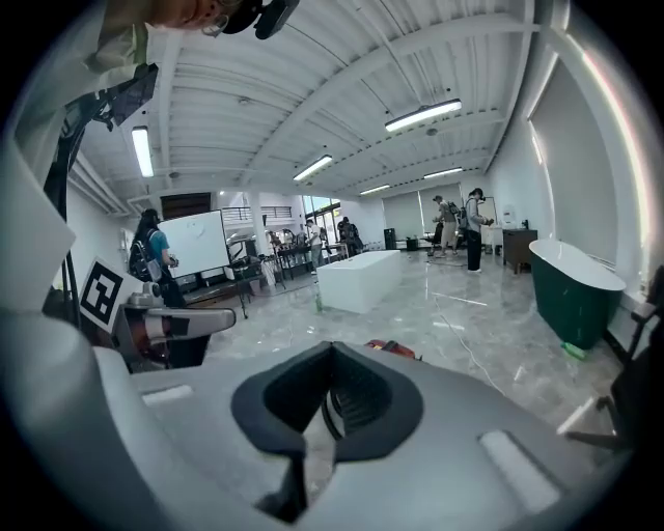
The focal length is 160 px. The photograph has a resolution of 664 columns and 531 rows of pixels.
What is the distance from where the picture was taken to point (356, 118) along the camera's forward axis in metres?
2.082

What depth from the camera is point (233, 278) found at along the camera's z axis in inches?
140.61

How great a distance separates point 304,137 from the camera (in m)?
2.433

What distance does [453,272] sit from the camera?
270.3cm

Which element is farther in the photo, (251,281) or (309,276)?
(309,276)

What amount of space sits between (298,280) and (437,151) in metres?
5.147

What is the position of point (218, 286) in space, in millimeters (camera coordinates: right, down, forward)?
(-2863, 582, 3344)

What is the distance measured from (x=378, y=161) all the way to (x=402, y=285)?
132.49 inches

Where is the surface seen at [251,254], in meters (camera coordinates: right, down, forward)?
(-2.343, -0.249, 4.149)

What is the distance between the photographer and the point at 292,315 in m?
2.084

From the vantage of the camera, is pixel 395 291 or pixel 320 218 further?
pixel 320 218

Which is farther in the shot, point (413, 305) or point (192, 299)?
point (192, 299)

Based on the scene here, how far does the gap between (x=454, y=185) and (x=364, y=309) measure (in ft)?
18.098

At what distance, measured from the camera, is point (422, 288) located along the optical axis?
7.396 ft

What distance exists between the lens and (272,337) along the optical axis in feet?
5.186

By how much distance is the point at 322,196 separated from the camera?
4.980 metres

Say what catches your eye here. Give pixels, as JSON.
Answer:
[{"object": "red vacuum", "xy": [394, 350]}]

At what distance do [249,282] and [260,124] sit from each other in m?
3.289
